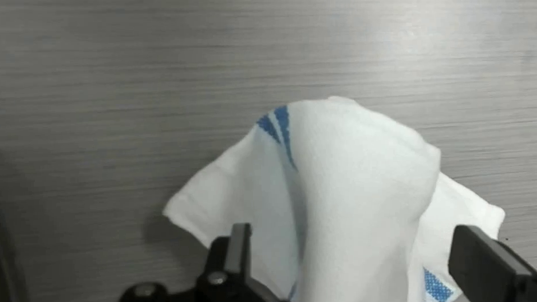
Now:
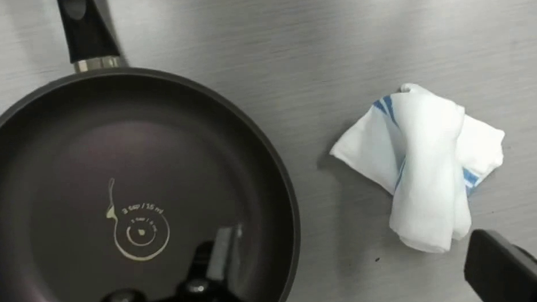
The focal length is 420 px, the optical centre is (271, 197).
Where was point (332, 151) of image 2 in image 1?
[166, 209]
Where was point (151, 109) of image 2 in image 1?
out of view
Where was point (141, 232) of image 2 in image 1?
out of view
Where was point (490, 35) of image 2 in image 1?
[489, 35]
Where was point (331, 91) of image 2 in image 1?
[181, 90]
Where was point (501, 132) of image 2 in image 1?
[499, 211]
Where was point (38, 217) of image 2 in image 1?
out of view
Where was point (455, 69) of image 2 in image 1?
[425, 85]
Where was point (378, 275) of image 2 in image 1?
out of view
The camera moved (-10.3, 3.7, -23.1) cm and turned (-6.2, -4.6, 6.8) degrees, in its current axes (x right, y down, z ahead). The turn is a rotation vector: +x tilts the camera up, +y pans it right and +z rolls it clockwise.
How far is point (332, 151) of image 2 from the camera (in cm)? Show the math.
Match in image 1: (166, 209)
Lens distortion: small
With the camera's turn undone = (166, 209) rotated by (6.2, 4.6, -6.8) degrees = (200, 174)
Shift in x = 200 - 332 = -132 px
Pixels from centre = 200 - 271 = -71 px
Depth = (focal length · move right - pixels from centre · move ahead) / shift = (420 · (-10.3) - (-71) · (-23.1)) / (-132) = (-4326 - 1640.1) / (-132) = -5966.1 / (-132) = 45.2 cm
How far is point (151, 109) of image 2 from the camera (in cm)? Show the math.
Match in image 1: out of view, so can't triangulate
Estimated depth ≈ 42.5 cm
